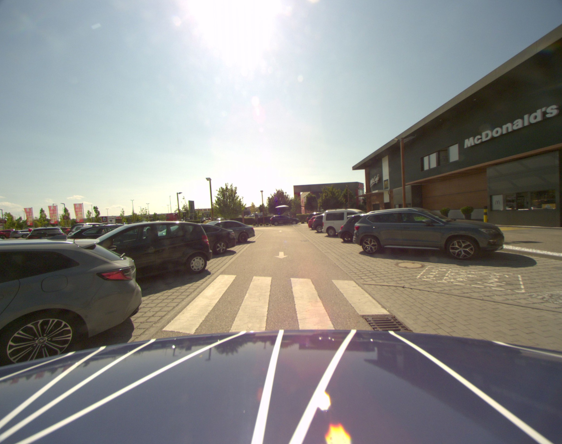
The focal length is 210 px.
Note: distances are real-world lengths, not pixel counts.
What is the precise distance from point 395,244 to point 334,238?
300 inches

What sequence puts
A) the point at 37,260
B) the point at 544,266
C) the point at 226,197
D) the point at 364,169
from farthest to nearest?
the point at 364,169
the point at 226,197
the point at 544,266
the point at 37,260

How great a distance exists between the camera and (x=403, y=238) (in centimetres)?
703

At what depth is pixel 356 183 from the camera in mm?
78072

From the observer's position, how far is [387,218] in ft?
25.0

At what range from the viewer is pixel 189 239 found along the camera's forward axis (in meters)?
6.19

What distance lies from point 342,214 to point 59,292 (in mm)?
13582

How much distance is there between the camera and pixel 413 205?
2217 cm

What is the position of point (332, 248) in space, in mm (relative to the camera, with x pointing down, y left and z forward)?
(1345, -2688, 11005)

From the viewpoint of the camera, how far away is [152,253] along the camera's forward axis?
5.39 metres

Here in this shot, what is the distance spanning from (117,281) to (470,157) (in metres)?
22.5

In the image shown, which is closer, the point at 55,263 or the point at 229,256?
the point at 55,263

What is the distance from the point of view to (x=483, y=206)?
15587mm

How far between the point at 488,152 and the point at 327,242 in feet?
44.4

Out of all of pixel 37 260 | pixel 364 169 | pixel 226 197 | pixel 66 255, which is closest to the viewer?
pixel 37 260

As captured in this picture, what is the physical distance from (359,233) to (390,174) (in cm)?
2432

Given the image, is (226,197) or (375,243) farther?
(226,197)

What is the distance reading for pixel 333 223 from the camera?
1450 centimetres

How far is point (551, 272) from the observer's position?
5059mm

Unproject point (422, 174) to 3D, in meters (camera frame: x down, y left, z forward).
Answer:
(-4.90, -14.65, 22.13)

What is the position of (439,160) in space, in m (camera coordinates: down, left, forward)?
(-5.76, -14.86, 19.94)

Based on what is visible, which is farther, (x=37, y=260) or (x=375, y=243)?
(x=375, y=243)

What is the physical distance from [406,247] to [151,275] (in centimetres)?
764
